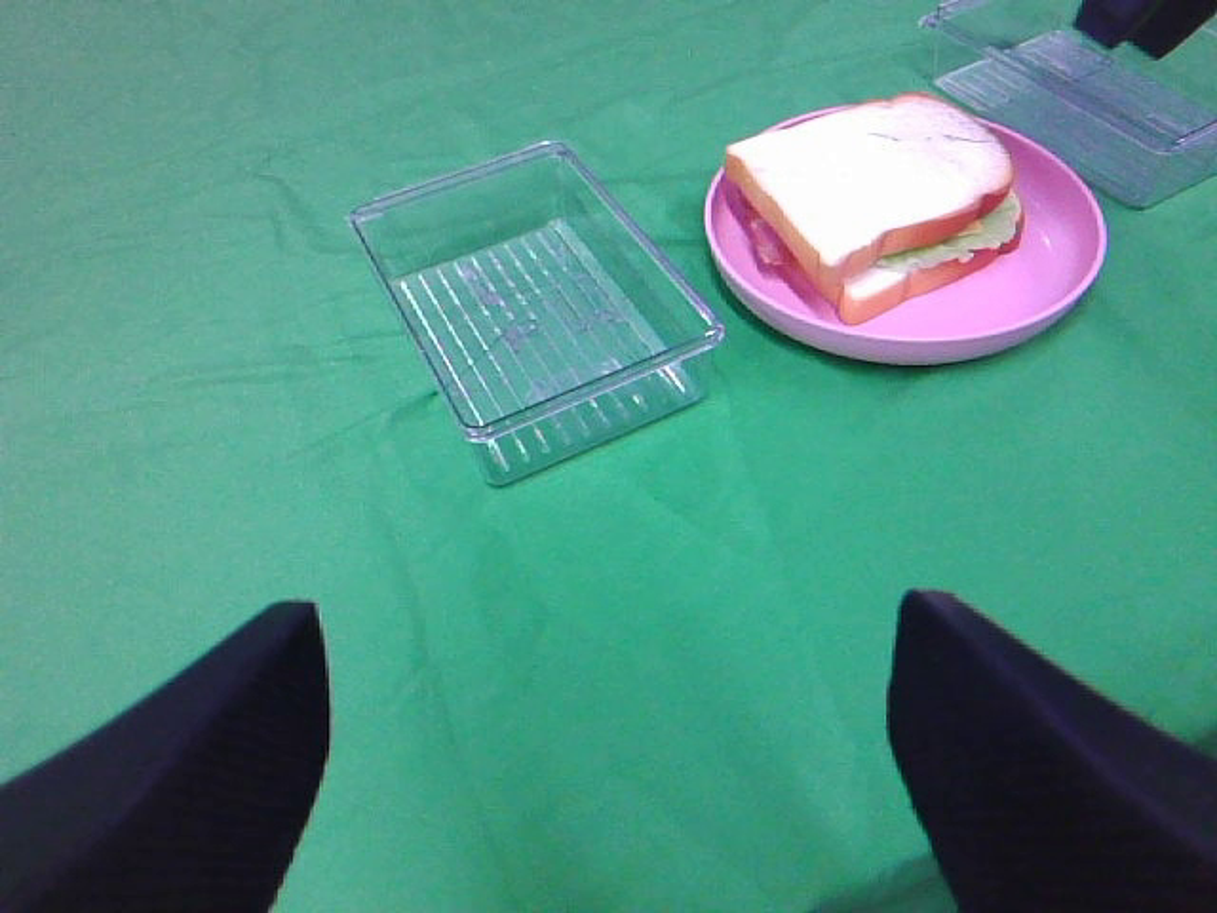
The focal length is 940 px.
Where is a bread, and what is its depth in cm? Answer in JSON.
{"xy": [864, 181], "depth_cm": 50.3}
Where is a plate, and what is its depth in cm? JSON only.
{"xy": [1012, 299], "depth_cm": 50.1}
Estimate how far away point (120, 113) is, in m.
0.694
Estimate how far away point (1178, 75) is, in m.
0.633
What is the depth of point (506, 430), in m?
0.414
